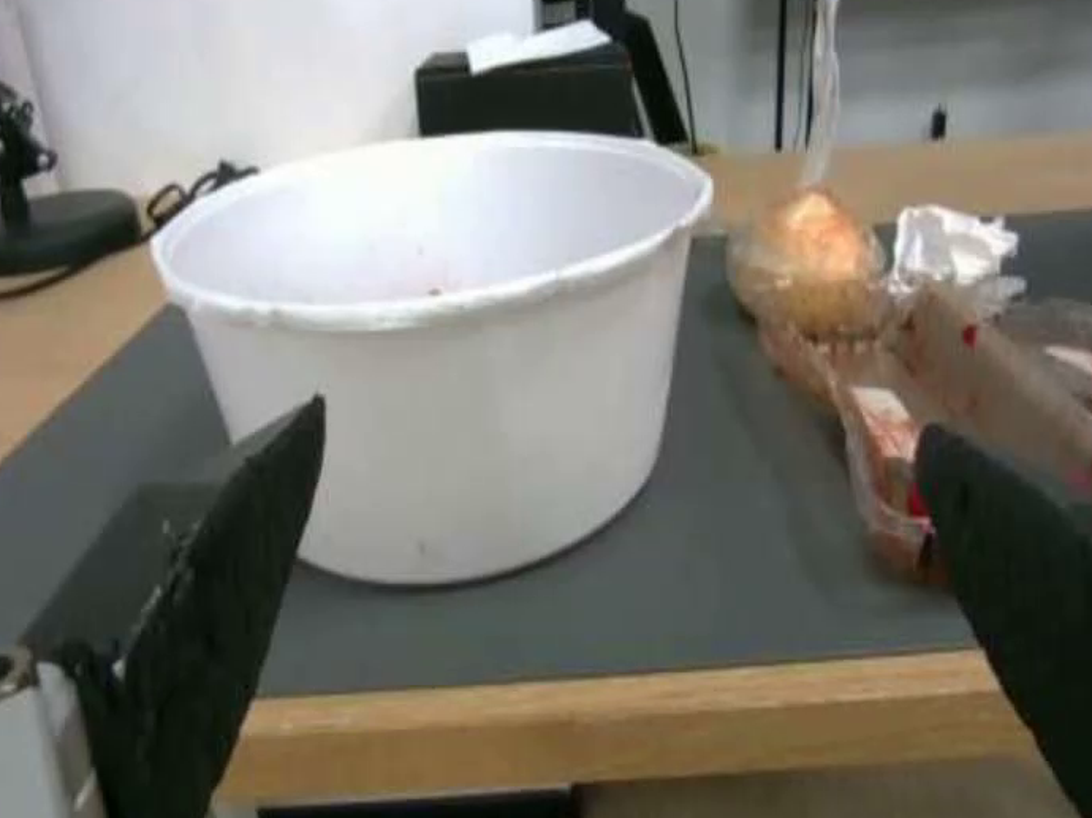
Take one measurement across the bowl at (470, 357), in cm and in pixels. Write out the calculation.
Physical size ≈ 17.6 cm
Edge pixels: (209, 381), (676, 339)
Apparent size = √((676 - 209)² + (381 - 339)²) = 469 px
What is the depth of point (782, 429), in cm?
37.3
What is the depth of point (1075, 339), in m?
0.40
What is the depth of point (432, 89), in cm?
68.5
